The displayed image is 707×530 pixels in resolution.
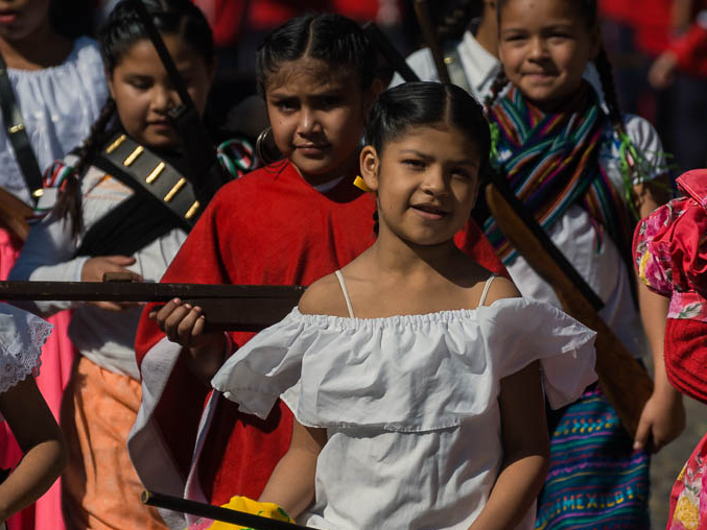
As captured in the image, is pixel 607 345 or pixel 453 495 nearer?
pixel 453 495

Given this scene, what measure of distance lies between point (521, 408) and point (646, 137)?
2.73m

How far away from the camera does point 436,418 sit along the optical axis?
7859 mm

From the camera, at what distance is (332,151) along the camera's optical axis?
9.38 meters

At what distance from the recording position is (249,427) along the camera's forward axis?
9359mm

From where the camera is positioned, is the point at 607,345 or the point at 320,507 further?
the point at 607,345

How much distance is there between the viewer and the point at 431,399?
309 inches

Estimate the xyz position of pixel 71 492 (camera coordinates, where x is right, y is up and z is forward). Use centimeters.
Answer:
(-76, -61, 1067)

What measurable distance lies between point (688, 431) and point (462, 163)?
974cm

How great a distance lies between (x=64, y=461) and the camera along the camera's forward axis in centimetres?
921

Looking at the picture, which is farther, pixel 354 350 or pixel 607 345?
pixel 607 345

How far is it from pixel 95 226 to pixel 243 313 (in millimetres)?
1606

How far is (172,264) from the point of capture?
9.60 metres

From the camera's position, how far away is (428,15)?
10242mm

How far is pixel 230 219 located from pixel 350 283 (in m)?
1.32

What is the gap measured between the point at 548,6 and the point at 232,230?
1.37 metres

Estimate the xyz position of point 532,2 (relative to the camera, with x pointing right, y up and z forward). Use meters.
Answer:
(0.47, 0.69, 10.44)

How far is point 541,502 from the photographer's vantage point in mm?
10551

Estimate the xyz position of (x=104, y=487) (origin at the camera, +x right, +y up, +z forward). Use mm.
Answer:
(-661, -593, 10587)

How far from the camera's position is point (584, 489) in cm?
1028

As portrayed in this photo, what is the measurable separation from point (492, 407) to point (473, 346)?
15cm
